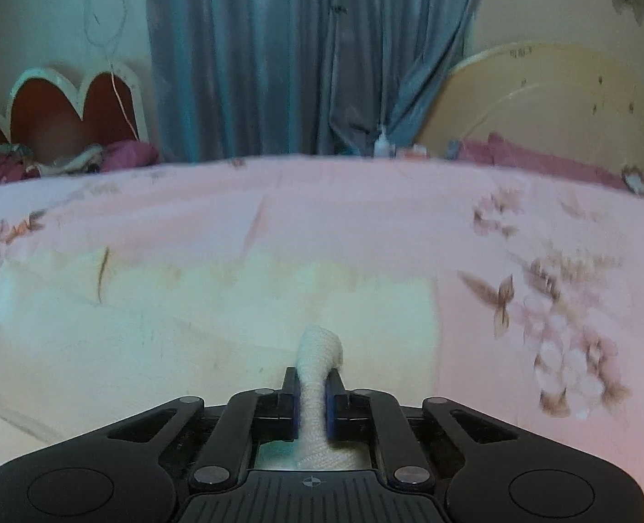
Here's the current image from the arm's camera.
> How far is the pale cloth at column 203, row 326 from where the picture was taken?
7.9 in
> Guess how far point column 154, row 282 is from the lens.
9.3 in
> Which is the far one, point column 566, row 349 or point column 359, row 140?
point column 359, row 140
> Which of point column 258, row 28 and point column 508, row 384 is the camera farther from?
point column 258, row 28
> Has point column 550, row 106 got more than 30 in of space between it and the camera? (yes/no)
yes
